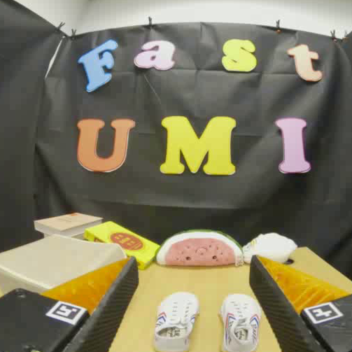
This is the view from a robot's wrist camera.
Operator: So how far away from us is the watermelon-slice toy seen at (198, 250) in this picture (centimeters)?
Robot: around 70.8cm
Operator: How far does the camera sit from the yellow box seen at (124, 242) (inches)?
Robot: around 29.8in
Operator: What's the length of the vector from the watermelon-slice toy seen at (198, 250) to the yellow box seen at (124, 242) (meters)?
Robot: around 0.260m
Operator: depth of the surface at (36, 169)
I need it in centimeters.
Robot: around 119.0cm
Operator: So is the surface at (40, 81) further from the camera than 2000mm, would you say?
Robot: nope
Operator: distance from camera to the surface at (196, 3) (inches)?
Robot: around 44.9in
